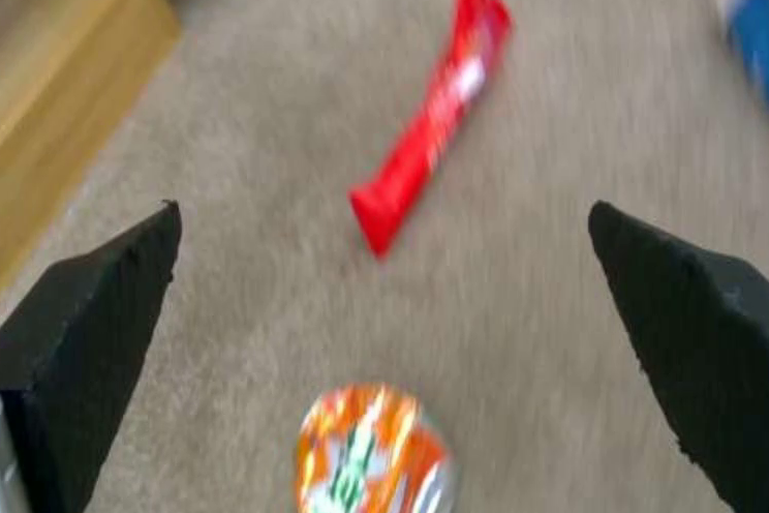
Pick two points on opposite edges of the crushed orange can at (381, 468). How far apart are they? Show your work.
Actual size: about 10.1 cm
Opposite edges: (297, 468), (454, 468)
Size in the image = 454 - 297 = 157 px
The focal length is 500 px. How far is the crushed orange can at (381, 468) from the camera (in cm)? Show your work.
Depth = focal length * actual size / size in the image = 500 * 10.1 / 157 = 32.2 cm
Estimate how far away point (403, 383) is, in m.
0.380
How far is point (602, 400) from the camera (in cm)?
32.8
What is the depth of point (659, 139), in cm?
39.2
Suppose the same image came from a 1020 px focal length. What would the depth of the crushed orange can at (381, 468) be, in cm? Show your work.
Depth = focal length * actual size / size in the image = 1020 * 10.1 / 157 = 65.6 cm
